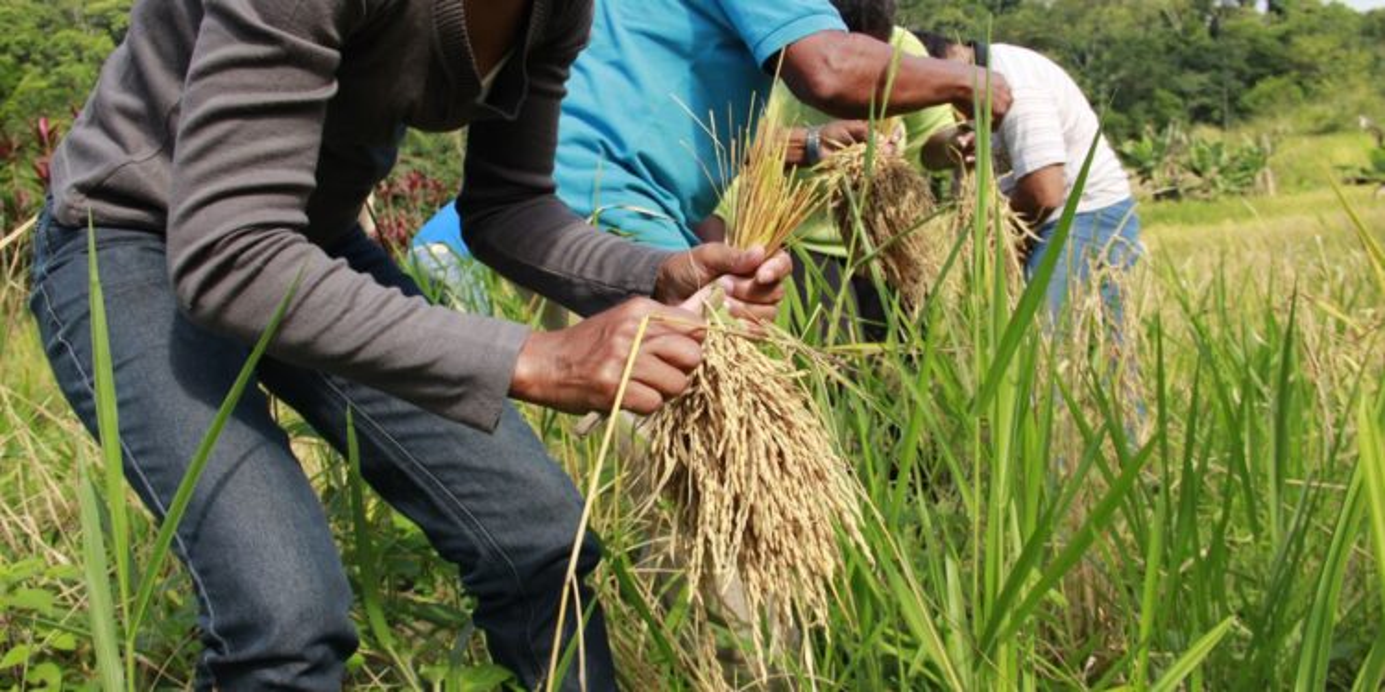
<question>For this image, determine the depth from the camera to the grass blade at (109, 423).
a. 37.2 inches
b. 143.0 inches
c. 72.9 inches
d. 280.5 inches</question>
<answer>c.</answer>
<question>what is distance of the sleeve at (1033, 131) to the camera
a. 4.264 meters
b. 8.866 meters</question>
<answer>a.</answer>
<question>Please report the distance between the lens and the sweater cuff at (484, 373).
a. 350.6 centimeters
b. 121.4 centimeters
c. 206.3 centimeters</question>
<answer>c.</answer>
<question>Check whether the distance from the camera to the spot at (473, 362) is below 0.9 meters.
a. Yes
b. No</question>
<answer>b.</answer>
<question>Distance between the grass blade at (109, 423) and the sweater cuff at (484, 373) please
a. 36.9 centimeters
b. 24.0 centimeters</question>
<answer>a.</answer>
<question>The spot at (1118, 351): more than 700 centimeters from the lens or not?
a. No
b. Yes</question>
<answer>a.</answer>
